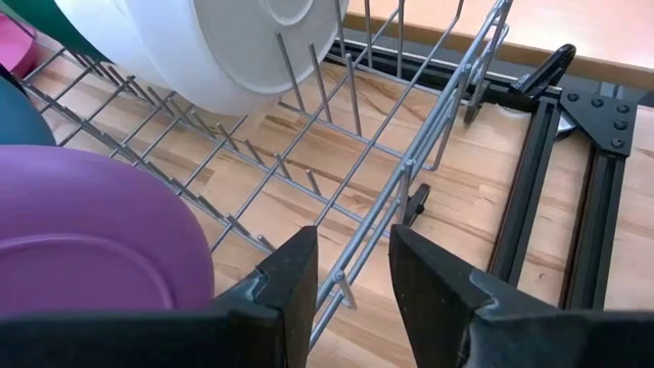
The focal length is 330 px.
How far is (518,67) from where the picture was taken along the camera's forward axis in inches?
15.73

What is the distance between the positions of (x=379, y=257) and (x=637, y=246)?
208mm

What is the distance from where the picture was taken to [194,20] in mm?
182

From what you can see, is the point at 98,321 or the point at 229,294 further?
the point at 229,294

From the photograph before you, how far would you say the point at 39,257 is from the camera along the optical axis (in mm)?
139

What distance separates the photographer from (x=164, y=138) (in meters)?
0.388

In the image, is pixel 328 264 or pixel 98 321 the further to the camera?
pixel 328 264

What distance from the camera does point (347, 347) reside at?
0.264 metres

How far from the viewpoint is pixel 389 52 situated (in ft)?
1.247

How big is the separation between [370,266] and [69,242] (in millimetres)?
215

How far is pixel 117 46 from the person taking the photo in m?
0.212

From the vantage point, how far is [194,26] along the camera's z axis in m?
0.184

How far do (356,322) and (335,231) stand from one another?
0.081 meters

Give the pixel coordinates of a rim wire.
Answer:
(410, 175)

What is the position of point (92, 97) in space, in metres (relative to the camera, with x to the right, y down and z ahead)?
(-0.311, -0.114, 0.435)

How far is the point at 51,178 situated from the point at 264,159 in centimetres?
22.3

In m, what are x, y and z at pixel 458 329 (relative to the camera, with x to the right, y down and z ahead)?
(0.024, 0.027, 0.060)

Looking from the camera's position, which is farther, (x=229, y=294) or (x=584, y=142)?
(x=584, y=142)
